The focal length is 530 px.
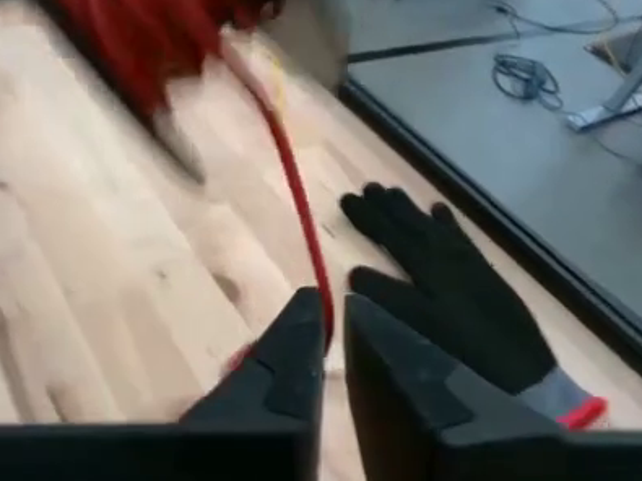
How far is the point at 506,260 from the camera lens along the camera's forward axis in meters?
0.43

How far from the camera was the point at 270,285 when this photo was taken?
13.84 inches

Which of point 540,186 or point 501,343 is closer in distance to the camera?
point 501,343

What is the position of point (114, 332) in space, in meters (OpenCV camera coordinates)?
(-0.119, 0.053, 0.297)

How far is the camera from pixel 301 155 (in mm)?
455

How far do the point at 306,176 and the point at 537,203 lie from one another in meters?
1.60

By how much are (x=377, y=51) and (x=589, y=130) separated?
975 mm

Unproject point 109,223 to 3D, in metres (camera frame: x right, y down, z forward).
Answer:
(-0.144, -0.012, 0.349)

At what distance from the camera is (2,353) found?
0.890 feet

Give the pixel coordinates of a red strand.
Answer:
[298, 192]

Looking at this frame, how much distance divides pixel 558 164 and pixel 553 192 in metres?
0.20

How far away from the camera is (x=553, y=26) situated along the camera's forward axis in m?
3.17

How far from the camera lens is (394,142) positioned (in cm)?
49.3

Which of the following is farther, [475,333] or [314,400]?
[475,333]

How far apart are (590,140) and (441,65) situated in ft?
2.33

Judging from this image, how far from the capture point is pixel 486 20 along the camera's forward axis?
294.3 cm

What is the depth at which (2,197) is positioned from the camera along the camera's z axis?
33.9cm

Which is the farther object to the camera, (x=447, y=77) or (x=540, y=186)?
(x=447, y=77)
